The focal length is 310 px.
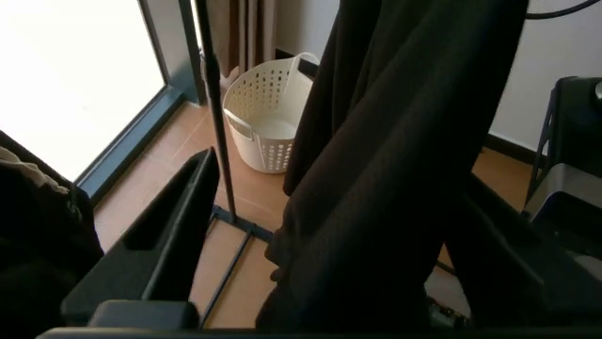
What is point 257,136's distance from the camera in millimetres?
1032

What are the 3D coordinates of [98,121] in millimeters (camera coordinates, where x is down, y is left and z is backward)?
(-192, 803, -1216)

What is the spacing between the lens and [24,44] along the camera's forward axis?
90.3 cm

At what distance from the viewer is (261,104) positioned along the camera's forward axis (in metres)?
1.36

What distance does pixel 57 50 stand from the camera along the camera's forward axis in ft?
3.24

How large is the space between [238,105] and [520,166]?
1369 millimetres

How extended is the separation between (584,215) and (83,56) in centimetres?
139.4

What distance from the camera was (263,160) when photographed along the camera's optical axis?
1.21 meters

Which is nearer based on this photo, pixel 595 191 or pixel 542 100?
pixel 595 191

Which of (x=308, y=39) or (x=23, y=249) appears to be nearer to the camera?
(x=23, y=249)

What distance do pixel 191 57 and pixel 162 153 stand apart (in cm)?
42.8

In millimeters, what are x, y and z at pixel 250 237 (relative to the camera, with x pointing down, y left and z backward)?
(266, 187, -1195)

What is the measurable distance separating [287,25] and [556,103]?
1205mm

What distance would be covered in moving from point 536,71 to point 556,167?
1.01m

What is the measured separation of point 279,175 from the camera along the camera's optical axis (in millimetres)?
1343

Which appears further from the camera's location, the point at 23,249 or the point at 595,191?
the point at 595,191

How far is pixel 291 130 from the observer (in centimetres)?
142.0

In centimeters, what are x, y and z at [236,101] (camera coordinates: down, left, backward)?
(-27.5, 24.8, -122.4)

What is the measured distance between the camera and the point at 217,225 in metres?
1.20

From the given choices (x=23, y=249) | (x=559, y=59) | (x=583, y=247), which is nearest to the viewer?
(x=23, y=249)

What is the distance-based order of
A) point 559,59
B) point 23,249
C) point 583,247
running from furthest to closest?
1. point 559,59
2. point 583,247
3. point 23,249

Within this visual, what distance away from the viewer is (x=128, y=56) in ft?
4.03

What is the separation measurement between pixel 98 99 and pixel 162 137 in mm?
284
